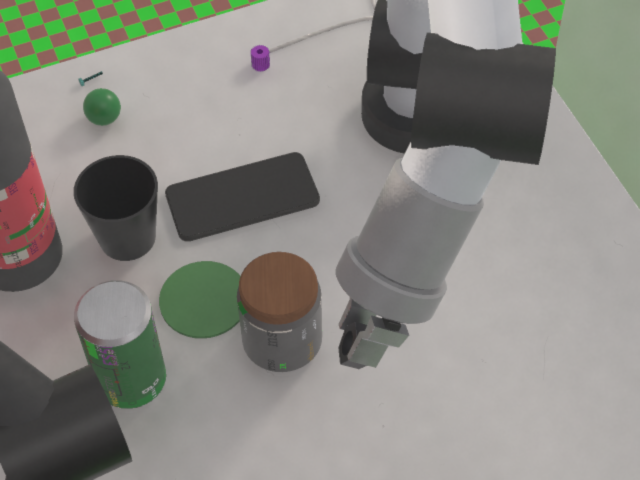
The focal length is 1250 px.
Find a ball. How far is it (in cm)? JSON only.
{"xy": [101, 106], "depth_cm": 131.1}
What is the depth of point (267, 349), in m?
1.130
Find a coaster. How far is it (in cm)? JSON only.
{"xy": [201, 299], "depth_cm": 121.0}
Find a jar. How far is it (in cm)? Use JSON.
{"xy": [280, 311], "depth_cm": 108.9}
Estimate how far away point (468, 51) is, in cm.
87.5
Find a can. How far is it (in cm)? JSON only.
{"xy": [121, 342], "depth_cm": 105.0}
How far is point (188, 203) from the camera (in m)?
1.271
